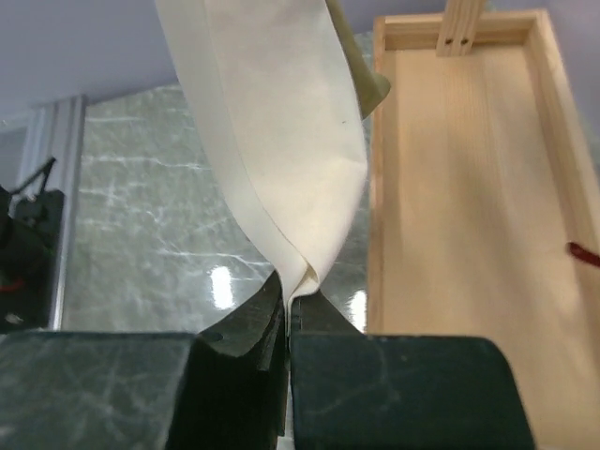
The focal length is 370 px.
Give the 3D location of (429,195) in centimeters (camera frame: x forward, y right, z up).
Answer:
(45.2, 15.0, 3.4)

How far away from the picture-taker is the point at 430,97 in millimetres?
521

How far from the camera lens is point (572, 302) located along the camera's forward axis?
0.374 metres

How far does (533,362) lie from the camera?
35.2cm

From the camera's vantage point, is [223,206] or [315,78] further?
[223,206]

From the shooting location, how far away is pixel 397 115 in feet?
1.685

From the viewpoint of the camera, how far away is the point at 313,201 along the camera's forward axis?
4.83 inches

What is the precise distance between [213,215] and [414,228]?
0.256m

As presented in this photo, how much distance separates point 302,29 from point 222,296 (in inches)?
13.95

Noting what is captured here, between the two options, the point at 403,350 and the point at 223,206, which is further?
the point at 223,206

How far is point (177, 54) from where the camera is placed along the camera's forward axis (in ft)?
0.386

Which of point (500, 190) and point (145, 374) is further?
point (500, 190)

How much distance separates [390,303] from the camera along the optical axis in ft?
1.300

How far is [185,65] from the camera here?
119mm

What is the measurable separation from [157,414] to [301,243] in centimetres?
8.7

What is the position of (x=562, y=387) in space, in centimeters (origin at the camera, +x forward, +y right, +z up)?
(33.9, 23.7, -15.3)

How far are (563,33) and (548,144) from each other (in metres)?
0.175
